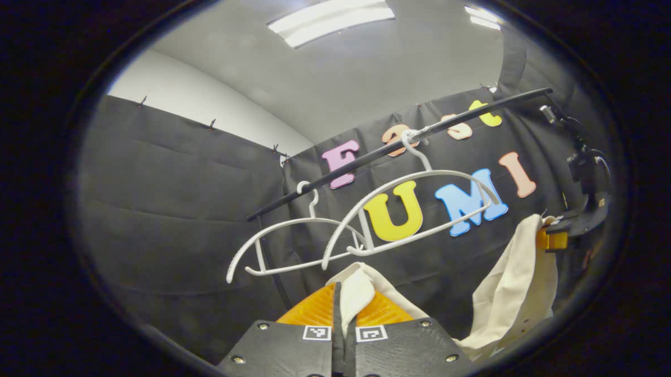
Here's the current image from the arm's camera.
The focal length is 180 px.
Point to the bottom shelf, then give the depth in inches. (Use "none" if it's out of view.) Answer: none
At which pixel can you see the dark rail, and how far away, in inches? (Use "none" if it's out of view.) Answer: <399, 144>, 12 in
